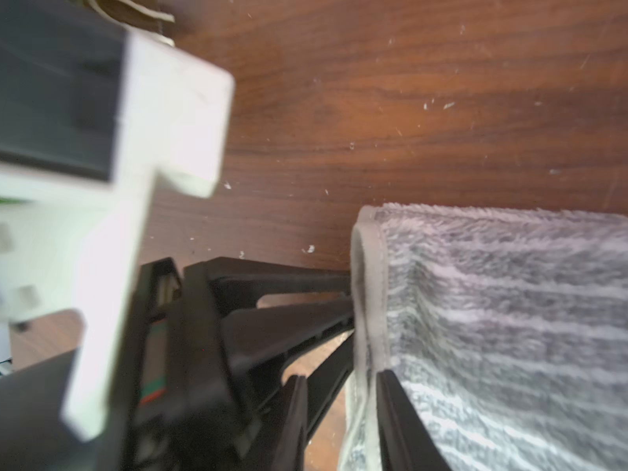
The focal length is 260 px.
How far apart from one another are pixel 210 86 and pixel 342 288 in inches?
3.83

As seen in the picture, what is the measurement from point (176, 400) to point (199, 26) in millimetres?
227

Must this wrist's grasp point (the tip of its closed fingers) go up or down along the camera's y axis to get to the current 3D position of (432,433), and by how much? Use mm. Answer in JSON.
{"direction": "down", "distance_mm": 33}

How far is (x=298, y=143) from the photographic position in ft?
0.54

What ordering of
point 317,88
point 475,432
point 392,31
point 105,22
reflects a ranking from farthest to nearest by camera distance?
point 317,88, point 392,31, point 475,432, point 105,22

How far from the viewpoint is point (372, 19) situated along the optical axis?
136mm

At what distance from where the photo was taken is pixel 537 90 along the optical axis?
0.348 feet

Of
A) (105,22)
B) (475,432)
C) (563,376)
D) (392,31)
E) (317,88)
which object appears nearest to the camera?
(105,22)

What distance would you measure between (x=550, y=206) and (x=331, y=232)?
10.3cm

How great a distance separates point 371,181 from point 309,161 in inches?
1.64

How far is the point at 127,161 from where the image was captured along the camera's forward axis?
0.06 meters

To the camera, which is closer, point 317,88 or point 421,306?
point 421,306

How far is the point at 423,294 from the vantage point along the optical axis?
11.4cm

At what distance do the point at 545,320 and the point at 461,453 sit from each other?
6.6 centimetres

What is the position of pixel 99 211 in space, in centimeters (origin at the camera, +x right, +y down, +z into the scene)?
(-5.0, -0.5, 6.3)

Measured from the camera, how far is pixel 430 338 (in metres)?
0.12

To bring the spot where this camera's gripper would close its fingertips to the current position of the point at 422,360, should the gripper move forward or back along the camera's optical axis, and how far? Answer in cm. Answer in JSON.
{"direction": "forward", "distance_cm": 2.3}

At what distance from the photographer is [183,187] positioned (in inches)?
2.77

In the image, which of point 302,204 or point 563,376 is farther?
point 302,204

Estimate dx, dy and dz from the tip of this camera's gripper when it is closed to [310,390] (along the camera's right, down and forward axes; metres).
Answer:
(-0.006, 0.009, 0.015)

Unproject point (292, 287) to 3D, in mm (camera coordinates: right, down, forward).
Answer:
(-10, 23, 125)

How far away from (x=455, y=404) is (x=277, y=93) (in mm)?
183

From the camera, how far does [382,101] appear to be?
137 millimetres

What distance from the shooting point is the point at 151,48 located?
0.06 meters

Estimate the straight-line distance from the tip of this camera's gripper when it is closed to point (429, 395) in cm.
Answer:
5.5

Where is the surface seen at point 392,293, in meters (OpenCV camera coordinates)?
(0.035, 0.024, 0.116)

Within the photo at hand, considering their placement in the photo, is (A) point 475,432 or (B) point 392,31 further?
(B) point 392,31
